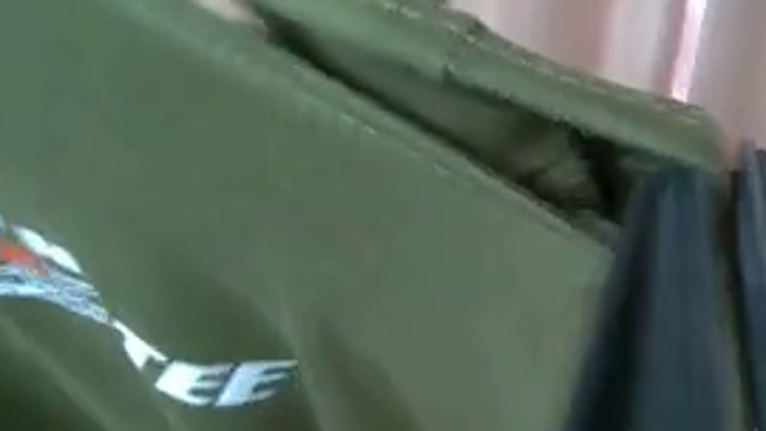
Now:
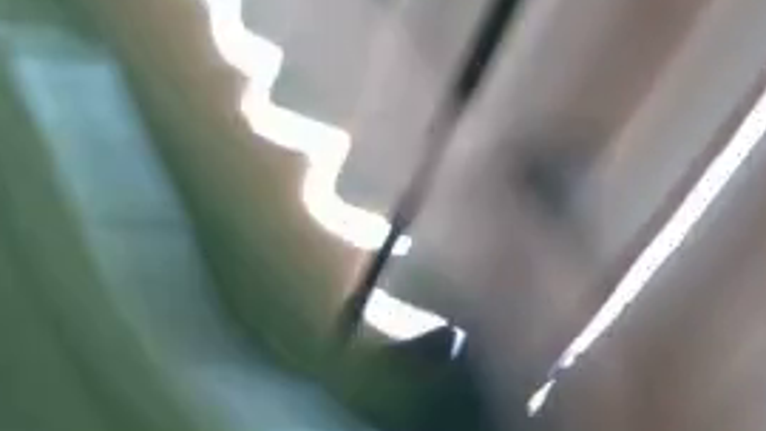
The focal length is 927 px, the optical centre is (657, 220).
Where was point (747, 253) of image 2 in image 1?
[753, 51]
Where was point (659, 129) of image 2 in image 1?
out of view
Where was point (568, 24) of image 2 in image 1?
out of view
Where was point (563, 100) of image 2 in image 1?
out of view
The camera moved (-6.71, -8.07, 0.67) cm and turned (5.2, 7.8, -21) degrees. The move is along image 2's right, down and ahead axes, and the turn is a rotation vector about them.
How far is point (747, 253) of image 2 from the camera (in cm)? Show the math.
Match in image 1: (753, 51)
Lens distortion: small
With the camera's turn undone = (753, 51) rotated by (-5.2, -7.8, 21) degrees = (667, 158)
Shift in y = 158 - 253 = -95 px
Pixels from centre = 158 - 220 = -62 px
Depth = (focal length * move down - pixels from centre * move ahead) / shift = (927 * (-8.07) - (-62) * 0.67) / (-95) = (-7480.89 - (-41.54)) / (-95) = -7439.35 / (-95) = 78.3 cm
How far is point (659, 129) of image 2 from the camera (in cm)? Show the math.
Match in image 1: out of view, so can't triangulate
Depth by eye: about 77.7 cm
